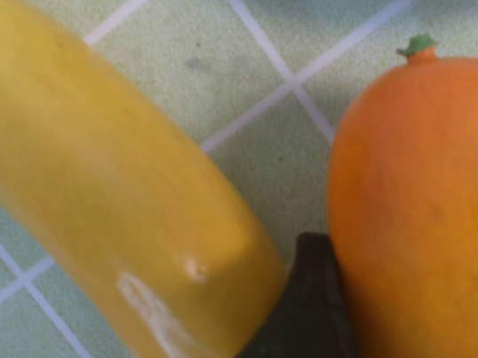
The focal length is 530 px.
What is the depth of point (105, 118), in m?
0.106
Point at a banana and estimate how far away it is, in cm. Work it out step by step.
Pixel: (116, 220)
Edge pixels: (38, 239), (173, 123)
Apparent size = sqrt((173 - 38)^2 + (239 - 123)^2) = 178 px
Actual size: about 3.7 cm
Distance from the camera = focal length * actual size / apparent size = 530 * 3.7 / 178 = 11.0 cm
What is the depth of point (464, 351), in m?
0.082
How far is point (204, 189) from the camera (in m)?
0.108
